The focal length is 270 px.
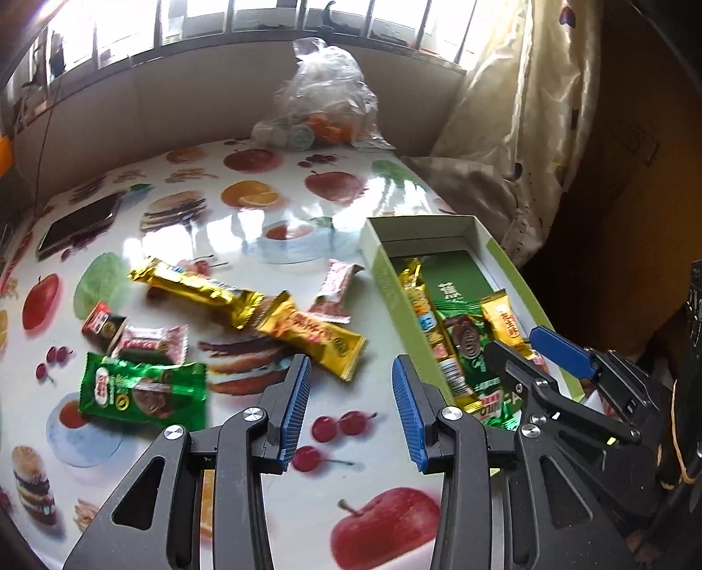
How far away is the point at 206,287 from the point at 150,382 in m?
0.087

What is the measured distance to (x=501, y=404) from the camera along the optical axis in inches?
7.22

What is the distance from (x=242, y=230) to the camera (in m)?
0.269

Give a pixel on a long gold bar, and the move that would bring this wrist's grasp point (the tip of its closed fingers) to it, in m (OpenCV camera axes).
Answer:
[197, 289], offset (-0.121, -0.039, 0.061)

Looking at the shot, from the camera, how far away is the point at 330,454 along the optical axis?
0.159 m

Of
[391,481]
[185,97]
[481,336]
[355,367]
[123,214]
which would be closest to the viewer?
[391,481]

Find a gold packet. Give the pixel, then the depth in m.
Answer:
(313,335), 0.190 m

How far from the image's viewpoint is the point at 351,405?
182mm

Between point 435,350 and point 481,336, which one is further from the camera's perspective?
point 481,336

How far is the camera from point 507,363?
0.419 ft

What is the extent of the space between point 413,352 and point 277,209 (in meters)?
0.219

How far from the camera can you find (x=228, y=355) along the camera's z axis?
0.187 meters

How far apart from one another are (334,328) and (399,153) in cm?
59.9

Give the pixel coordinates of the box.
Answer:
[381,272]

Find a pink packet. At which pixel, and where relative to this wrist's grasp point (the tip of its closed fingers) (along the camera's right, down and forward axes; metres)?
(335, 289), offset (-0.010, -0.039, 0.087)

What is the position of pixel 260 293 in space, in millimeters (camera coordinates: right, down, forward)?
(-76, -1, 225)

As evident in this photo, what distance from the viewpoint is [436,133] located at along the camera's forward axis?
0.614 metres

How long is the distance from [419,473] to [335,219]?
0.873 ft

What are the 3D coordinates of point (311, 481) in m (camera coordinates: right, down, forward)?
(-0.025, 0.123, 0.145)

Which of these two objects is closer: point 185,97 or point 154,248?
point 154,248

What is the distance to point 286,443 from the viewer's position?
0.232 feet
